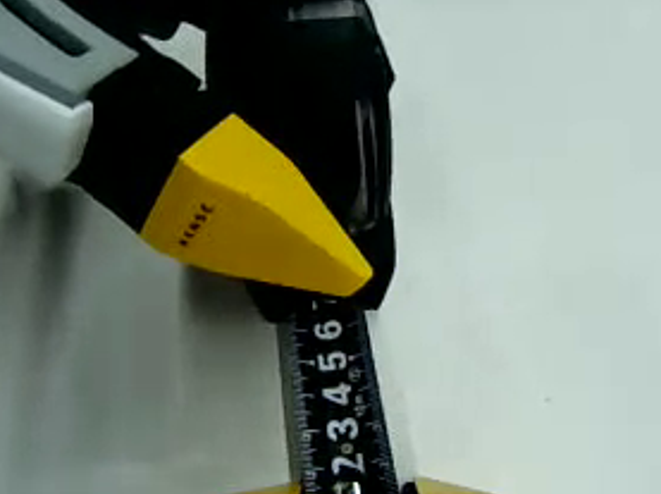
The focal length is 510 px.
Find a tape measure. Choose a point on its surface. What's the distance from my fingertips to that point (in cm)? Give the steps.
Where the fingertips would meet: pixel (357, 478), depth ≈ 12.5 cm
Tape measure: pixel (335, 414), depth ≈ 12.2 cm
Forward = object depth - fingertip depth = 12.2 - 12.5 = -0.3 cm
Right of the fingertips ≈ -0.6 cm
Down from the fingertips ≈ -2.0 cm
Distance = √(forward² + right² + down²) = √((-0.3)² + (-0.6)² + (-2.0)²) = 2.1 cm
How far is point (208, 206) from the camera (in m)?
0.097
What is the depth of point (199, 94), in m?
0.100
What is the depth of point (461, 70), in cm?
22.7
